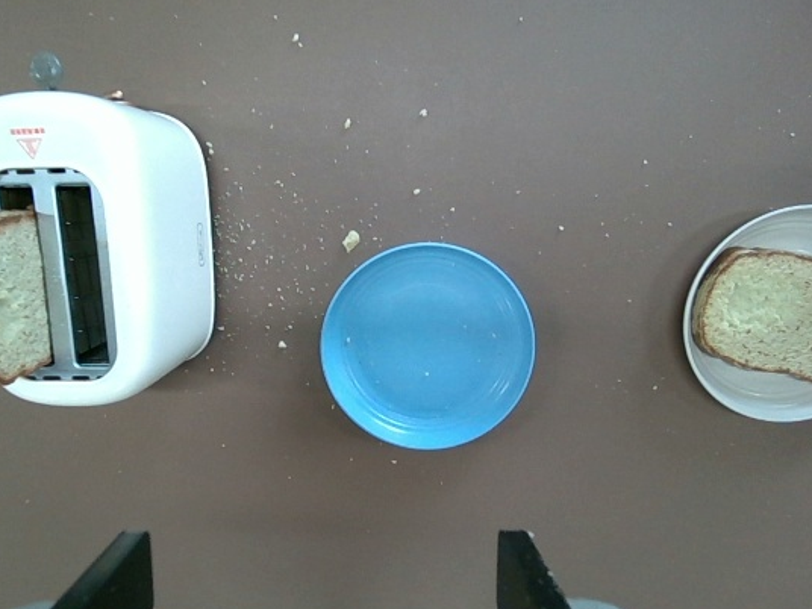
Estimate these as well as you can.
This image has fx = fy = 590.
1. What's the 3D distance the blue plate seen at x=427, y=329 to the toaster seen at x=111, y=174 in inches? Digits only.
12.0
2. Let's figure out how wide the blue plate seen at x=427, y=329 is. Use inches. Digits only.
7.8
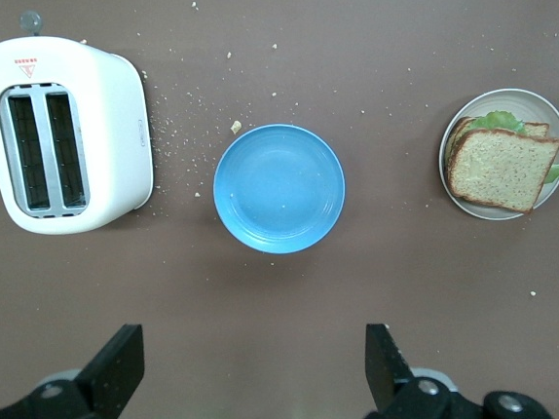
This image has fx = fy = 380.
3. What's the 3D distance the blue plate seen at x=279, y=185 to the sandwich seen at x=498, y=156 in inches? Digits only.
12.4
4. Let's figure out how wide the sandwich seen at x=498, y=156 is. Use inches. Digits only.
6.8
